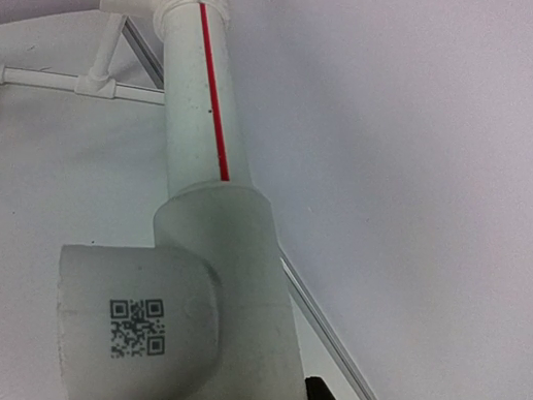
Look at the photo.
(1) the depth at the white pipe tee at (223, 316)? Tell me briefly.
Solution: 0.070 metres.
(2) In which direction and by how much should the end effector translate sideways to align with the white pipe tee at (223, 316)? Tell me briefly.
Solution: Just about 0.007 metres to the left.
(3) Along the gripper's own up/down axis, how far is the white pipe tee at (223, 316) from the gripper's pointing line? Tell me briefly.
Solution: Target offset 0.038 metres up.
